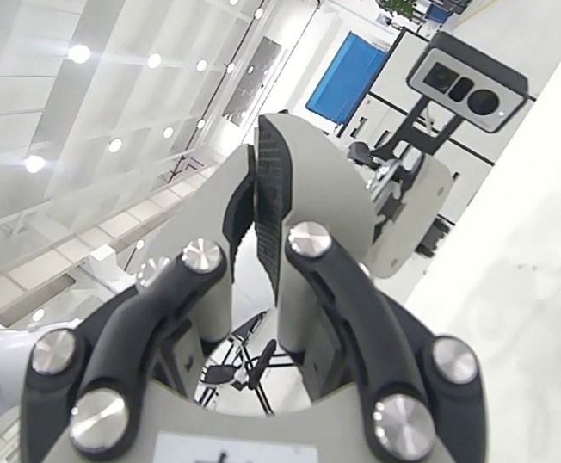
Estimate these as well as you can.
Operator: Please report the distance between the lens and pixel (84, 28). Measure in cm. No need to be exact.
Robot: 375 cm
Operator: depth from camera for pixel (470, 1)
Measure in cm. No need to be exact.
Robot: 527 cm
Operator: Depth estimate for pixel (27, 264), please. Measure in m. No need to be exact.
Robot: 5.04 m
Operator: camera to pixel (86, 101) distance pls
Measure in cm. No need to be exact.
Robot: 429 cm
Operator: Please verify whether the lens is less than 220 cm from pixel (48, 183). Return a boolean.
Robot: False
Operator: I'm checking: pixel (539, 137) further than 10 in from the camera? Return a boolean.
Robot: True
